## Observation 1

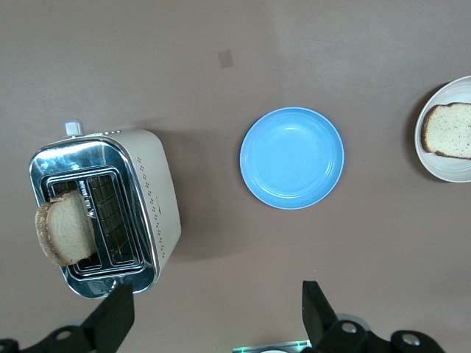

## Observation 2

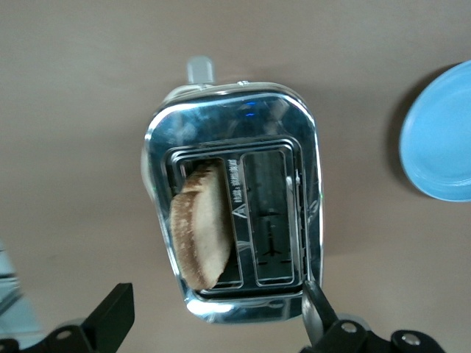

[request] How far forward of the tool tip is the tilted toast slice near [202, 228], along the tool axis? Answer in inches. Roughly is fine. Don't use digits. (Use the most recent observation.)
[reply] Three inches
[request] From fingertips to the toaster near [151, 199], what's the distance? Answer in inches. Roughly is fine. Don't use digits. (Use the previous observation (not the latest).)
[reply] Twelve inches
